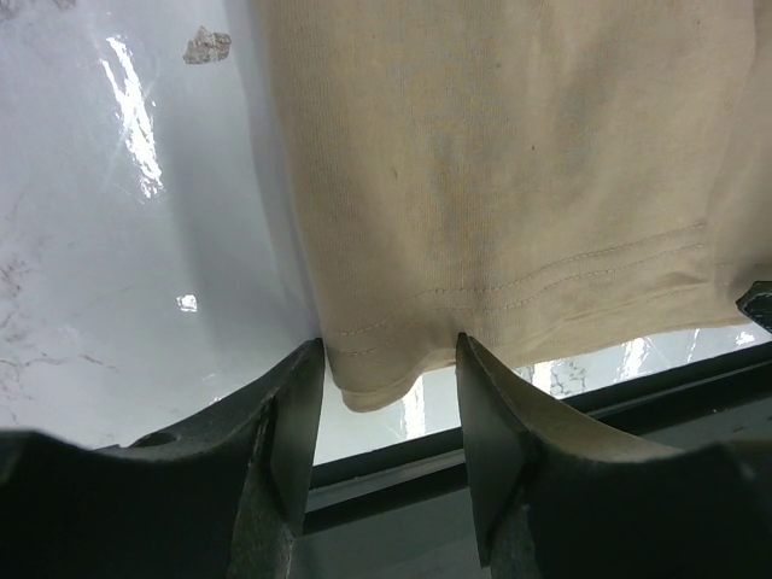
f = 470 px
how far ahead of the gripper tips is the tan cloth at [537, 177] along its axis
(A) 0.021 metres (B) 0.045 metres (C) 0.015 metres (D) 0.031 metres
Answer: D
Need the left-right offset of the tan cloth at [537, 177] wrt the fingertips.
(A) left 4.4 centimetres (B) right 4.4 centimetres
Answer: B
